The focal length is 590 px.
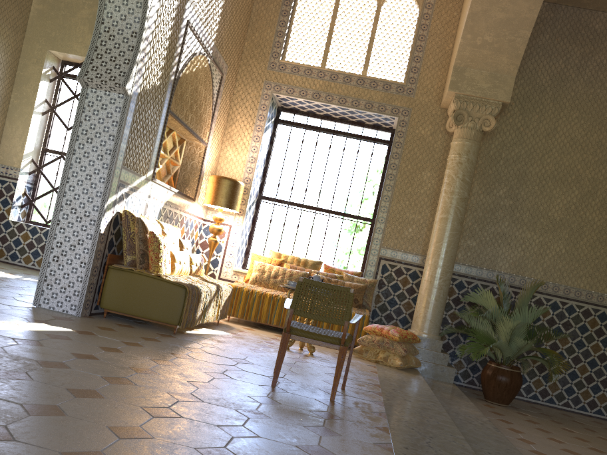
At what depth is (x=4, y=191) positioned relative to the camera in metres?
13.6

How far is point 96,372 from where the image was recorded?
16.8 ft

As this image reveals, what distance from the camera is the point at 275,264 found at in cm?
1236

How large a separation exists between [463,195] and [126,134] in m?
6.60

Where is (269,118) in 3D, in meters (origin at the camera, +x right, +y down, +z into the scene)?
(-0.77, -2.44, 13.40)

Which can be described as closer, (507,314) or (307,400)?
(307,400)

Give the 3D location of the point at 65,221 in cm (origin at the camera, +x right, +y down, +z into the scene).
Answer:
(-326, -7, 812)

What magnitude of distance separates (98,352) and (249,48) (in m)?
9.09

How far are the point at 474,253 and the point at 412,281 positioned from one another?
4.68 ft

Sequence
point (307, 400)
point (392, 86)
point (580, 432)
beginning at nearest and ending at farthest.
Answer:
point (307, 400)
point (580, 432)
point (392, 86)

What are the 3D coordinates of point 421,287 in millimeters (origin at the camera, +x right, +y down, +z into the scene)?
(2368, 1208, 11742)

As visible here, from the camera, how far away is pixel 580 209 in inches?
485

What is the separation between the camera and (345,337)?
651 cm

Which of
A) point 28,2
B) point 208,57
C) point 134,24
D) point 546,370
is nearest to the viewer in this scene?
point 134,24

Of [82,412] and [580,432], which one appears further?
[580,432]

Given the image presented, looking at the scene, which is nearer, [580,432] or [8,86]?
[580,432]

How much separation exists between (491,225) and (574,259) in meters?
1.83

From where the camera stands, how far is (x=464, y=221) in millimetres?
12539

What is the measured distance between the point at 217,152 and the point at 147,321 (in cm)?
506

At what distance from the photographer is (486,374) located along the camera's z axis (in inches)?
426

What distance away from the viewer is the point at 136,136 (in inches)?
343

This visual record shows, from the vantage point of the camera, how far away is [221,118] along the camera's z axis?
12777 millimetres

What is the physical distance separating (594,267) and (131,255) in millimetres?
9295
